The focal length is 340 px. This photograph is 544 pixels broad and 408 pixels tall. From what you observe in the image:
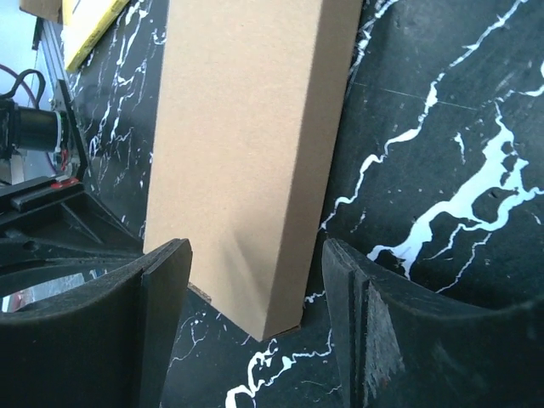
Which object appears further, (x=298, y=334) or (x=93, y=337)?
(x=298, y=334)

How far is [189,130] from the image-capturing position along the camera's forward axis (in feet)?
0.653

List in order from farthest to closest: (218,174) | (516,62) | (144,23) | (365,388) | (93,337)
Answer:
(144,23)
(218,174)
(516,62)
(365,388)
(93,337)

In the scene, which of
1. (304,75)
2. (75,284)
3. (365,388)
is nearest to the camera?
(365,388)

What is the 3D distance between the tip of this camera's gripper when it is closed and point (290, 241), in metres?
0.017

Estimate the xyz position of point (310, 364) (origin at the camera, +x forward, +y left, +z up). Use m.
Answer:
(0.176, -0.020, -0.083)

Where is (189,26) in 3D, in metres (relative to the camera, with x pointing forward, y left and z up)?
(0.201, 0.051, 0.109)

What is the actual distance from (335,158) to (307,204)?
0.027 meters

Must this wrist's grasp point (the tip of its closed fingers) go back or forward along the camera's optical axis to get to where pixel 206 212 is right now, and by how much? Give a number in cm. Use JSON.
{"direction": "forward", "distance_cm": 3.8}

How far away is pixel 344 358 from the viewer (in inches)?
4.47

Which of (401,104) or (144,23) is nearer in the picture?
(401,104)

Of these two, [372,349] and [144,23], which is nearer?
[372,349]

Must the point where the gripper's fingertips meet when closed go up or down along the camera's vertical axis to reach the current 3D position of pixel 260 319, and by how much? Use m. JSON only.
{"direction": "down", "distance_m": 0.036}

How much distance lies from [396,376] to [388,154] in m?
0.099

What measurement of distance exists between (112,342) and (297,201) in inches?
3.80

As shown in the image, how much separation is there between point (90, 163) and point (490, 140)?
1.479ft

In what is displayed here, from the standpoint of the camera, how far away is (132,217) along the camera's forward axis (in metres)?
0.339

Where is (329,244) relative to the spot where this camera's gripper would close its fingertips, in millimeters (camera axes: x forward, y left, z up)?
(-10, -32, 1)

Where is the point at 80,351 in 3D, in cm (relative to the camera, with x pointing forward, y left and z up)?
(6.3, 3.7, -2.8)

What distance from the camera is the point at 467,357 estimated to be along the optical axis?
0.165 feet

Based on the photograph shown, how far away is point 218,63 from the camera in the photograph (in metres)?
0.179

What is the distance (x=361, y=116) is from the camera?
0.506ft

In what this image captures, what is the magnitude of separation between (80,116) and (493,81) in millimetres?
504

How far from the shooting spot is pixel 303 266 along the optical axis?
0.167 meters

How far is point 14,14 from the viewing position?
2.046 feet

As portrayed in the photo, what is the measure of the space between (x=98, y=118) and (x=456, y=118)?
1.358 feet

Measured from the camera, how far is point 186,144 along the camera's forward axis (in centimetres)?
20.1
